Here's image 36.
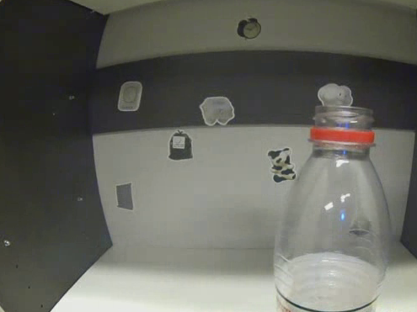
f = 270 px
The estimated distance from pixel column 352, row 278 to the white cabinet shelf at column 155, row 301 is 0.258 m.
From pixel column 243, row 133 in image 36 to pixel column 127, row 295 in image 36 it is 0.280 m.
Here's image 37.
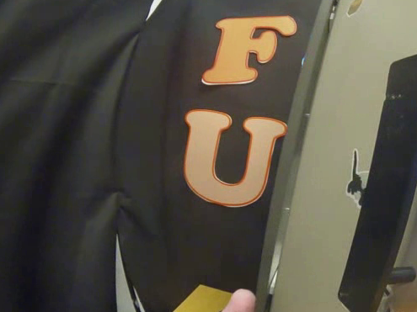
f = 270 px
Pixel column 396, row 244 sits 0.085 m from the camera.
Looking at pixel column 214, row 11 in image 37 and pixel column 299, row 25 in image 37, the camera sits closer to pixel column 299, row 25 in image 37.
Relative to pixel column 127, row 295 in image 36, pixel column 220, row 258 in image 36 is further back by 0.077 m.
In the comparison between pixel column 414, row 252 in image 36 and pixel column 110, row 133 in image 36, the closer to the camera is pixel column 414, row 252 in image 36.
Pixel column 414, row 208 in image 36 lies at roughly 0.288 m from the camera.
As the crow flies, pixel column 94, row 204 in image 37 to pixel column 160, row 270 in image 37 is 0.333 m.
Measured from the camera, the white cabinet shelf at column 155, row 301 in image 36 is 0.275 m away.
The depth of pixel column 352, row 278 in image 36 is 0.094 m.
